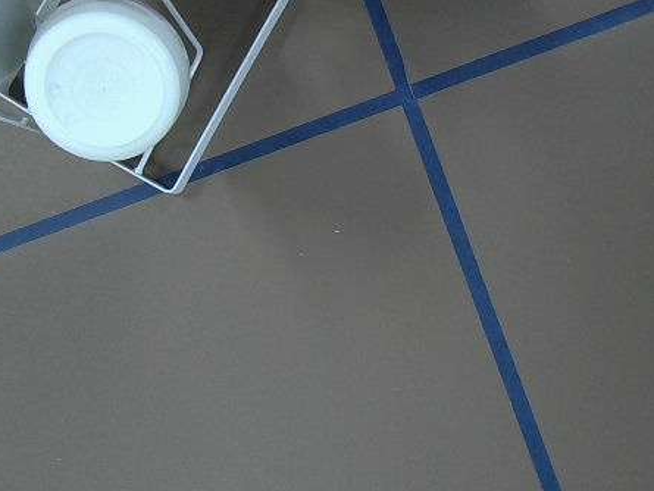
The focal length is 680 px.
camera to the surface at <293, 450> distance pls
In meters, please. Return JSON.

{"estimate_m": 0.416}

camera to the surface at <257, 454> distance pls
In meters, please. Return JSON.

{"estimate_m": 0.418}

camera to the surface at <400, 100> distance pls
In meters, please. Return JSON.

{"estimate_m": 0.407}

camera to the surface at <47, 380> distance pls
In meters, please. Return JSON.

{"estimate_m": 0.428}

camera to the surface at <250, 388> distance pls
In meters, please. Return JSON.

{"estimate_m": 0.418}

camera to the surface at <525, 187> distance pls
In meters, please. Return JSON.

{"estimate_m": 0.402}

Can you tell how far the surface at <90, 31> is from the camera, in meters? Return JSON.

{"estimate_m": 0.250}

